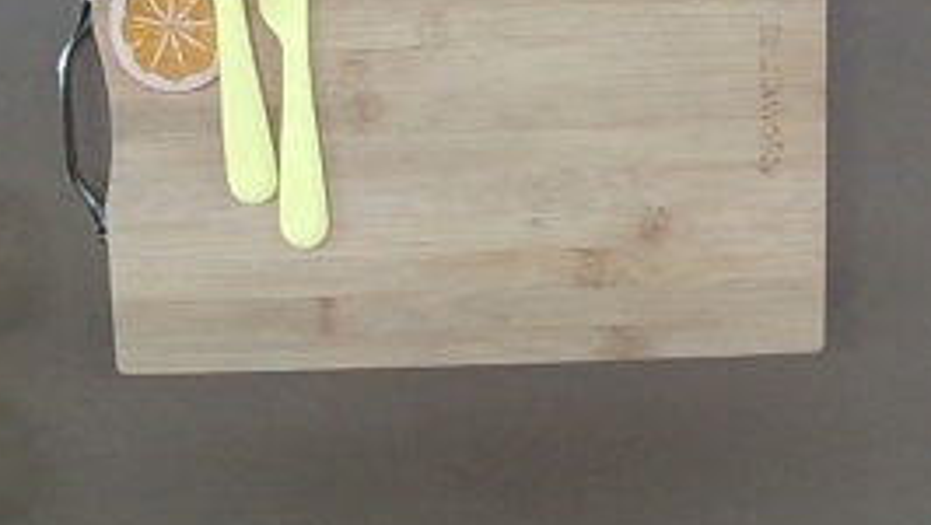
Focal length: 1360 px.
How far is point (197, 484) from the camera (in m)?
0.639
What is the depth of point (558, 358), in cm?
62.6
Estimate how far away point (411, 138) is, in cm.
61.0
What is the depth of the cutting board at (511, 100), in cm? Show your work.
Actual size ≈ 32.0 cm
Opposite edges: (108, 111), (822, 92)
Size in pixels = √((822 - 108)² + (111 - 92)²) = 714 px
Distance from the camera = focal length · actual size / size in pixels = 1360 · 32.0 / 714 = 61.0 cm
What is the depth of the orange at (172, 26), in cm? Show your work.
Actual size ≈ 4.5 cm
Opposite edges: (113, 26), (215, 26)
Size in pixels = 215 - 113 = 102 px
Distance from the camera = focal length · actual size / size in pixels = 1360 · 4.5 / 102 = 60.0 cm
